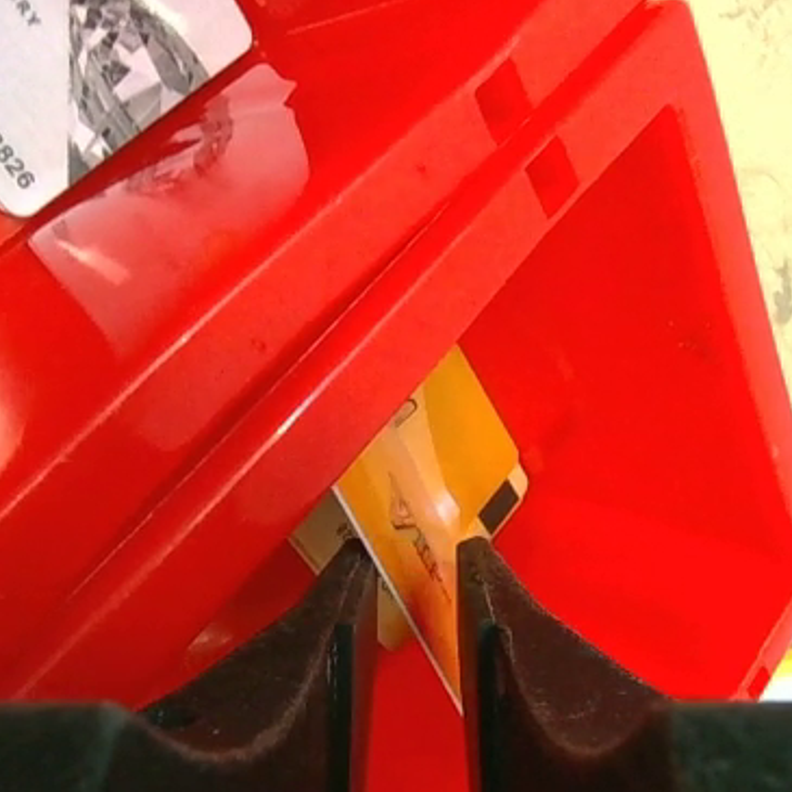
Query: Would the silver VIP card at (40,44) have to move rightward in the image to sit directly above or below the thin credit card at (400,506)?
Result: Yes.
Query: To crop this photo so the silver VIP card at (40,44) is cut out but the thin credit card at (400,506) stays in, which side should be trimmed: left or right?
Result: Left.
